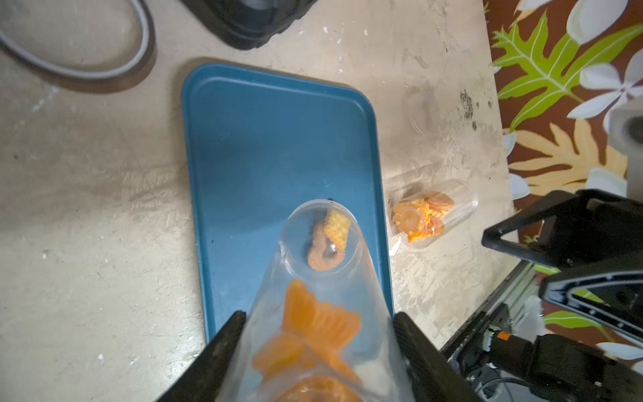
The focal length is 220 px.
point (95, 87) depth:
16.2 cm
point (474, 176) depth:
46.0 cm
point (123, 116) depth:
17.4 cm
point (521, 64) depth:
54.4 cm
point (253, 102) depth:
22.4 cm
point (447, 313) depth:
38.9 cm
